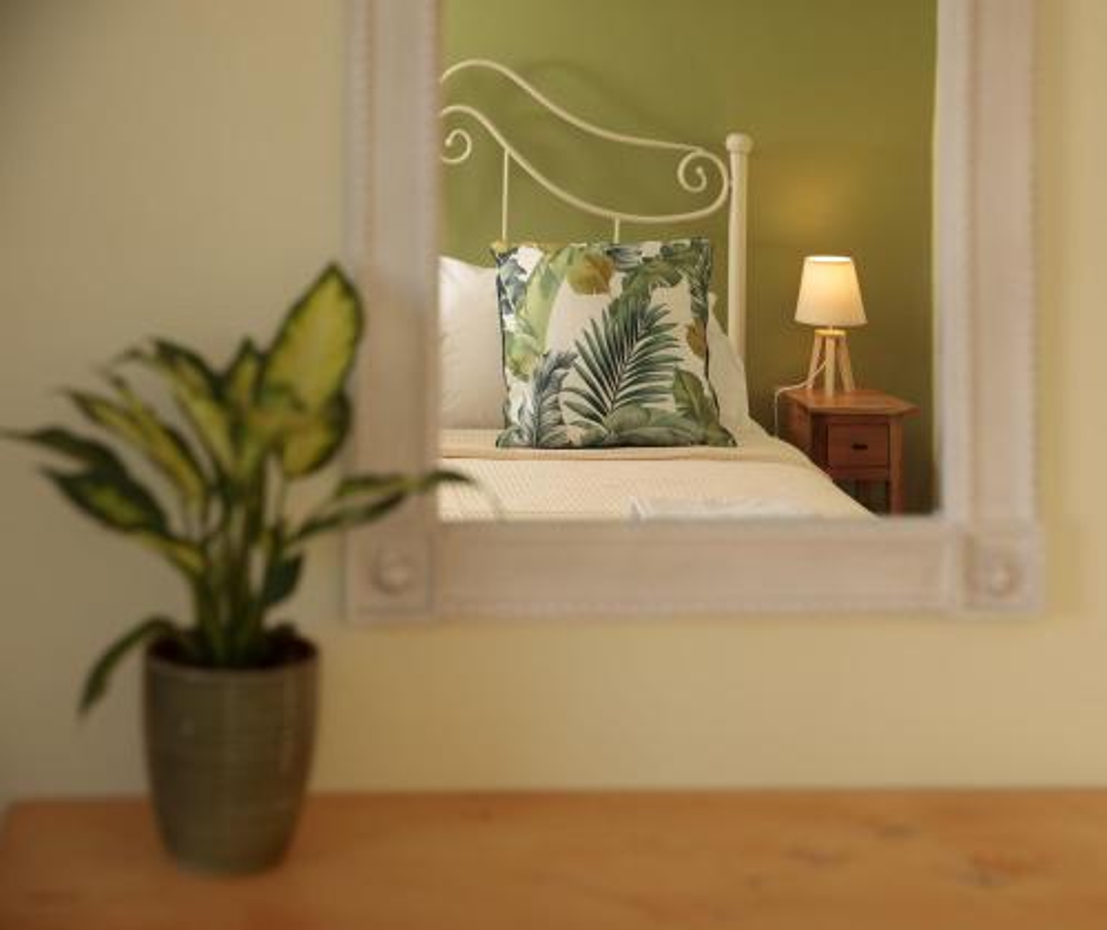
Is the breadth of the ceramic plant pot @ <229, 758> smaller than 0.2 m?
A: No B: Yes
B

From this vantage point, how far off is the ceramic plant pot @ <229, 758>?
A: 1.29 m B: 0.90 m C: 1.85 m
C

